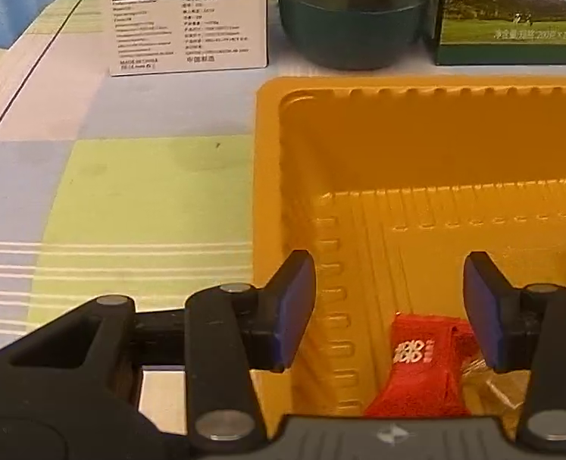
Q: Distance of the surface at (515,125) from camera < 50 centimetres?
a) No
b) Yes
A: b
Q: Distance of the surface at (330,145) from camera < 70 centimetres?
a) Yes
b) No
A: a
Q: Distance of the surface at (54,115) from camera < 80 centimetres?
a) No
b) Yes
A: b
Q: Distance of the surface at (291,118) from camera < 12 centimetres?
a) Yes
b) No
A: b
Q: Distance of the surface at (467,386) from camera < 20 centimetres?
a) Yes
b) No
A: b
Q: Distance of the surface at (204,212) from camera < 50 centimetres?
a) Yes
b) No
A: a
